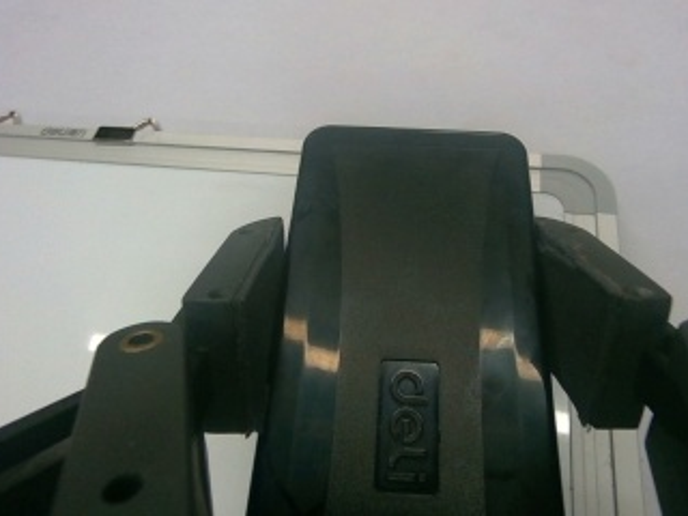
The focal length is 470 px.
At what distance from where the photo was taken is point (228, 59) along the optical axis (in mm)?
245

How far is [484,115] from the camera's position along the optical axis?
205 millimetres

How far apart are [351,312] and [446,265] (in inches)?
0.74

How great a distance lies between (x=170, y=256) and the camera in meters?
0.18

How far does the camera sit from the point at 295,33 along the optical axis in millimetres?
250

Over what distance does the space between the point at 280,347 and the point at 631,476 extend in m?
0.10

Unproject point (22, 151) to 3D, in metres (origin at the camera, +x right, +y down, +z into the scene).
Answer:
(-0.143, -0.048, 0.216)

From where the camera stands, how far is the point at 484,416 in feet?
0.23

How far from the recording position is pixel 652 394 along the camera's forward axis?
67mm

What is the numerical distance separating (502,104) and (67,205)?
19.1cm

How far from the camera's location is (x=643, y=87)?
0.20m

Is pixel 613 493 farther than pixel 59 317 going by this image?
No

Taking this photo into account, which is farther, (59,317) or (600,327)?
(59,317)

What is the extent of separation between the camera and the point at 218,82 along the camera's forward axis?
0.24 meters

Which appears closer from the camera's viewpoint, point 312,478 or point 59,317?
point 312,478

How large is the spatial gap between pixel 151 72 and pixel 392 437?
9.51 inches

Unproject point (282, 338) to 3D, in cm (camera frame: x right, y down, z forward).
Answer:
(-1.0, 1.4, 7.9)

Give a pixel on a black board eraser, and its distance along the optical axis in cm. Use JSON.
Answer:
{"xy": [411, 321], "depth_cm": 7.8}
